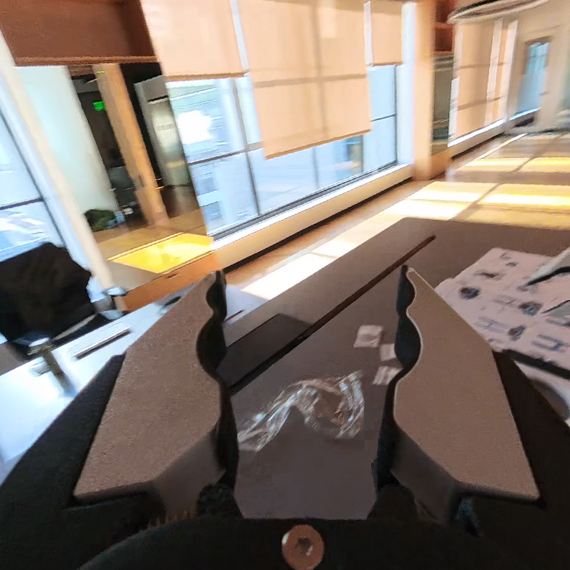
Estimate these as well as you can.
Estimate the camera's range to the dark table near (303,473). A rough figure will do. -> Close to 409 mm.
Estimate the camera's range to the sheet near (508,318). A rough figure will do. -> Close to 589 mm.
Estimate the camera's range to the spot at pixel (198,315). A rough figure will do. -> Close to 107 mm.
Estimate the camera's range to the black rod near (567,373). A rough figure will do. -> Close to 449 mm.
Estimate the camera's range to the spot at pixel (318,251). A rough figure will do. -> Close to 4271 mm.
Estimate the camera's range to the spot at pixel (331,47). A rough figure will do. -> Close to 4632 mm.
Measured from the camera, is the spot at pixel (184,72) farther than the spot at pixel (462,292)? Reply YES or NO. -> YES
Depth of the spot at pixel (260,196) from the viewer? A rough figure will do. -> It's about 4648 mm away.
